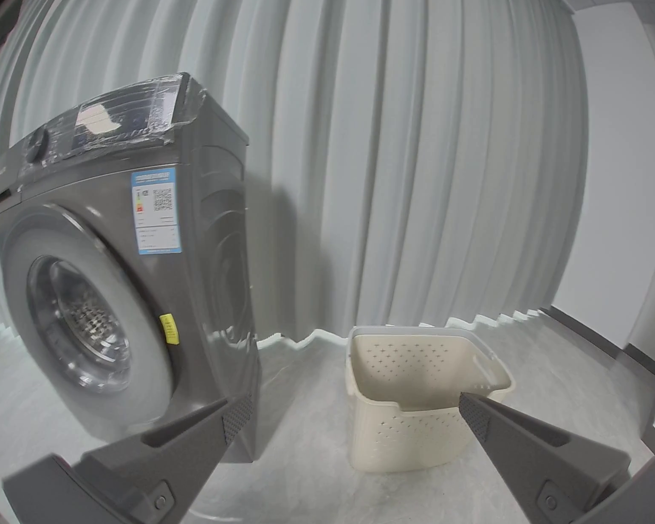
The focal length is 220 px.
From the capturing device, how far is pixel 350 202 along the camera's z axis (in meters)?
0.868

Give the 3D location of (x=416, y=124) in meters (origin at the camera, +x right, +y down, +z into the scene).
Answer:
(0.350, -0.575, 0.787)

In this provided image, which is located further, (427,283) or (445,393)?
(427,283)

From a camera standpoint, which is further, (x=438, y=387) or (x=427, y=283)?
(x=427, y=283)

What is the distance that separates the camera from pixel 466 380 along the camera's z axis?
0.524 meters

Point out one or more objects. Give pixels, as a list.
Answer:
- white wall [623,213]

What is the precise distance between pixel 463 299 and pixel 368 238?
0.718 metres

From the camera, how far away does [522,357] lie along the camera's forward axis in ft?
2.838

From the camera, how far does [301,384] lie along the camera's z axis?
781mm

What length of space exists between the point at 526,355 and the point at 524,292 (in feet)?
1.738

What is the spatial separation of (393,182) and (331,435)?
3.131 ft

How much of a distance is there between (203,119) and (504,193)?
1.285m

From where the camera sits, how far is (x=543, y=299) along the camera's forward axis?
4.010 ft

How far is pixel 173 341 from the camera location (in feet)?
1.024

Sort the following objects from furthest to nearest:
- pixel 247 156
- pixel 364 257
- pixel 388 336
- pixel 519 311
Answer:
pixel 519 311 > pixel 364 257 > pixel 247 156 > pixel 388 336

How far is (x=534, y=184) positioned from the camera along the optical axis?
35.71 inches

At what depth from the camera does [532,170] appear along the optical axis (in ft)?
2.893

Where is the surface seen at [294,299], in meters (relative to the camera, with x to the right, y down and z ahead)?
(-0.143, 0.158, 0.940)
